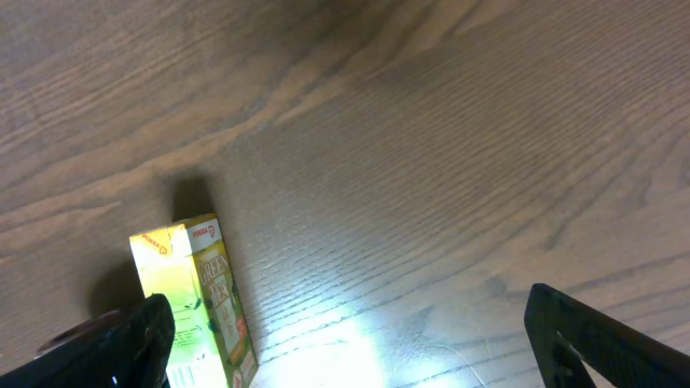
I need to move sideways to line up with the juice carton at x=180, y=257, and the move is 103 millimeters left.
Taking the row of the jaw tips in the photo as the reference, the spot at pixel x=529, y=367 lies below it.
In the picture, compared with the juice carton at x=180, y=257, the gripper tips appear lower.
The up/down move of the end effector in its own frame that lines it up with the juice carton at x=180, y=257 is 58 millimeters down.
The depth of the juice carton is 222 millimeters.
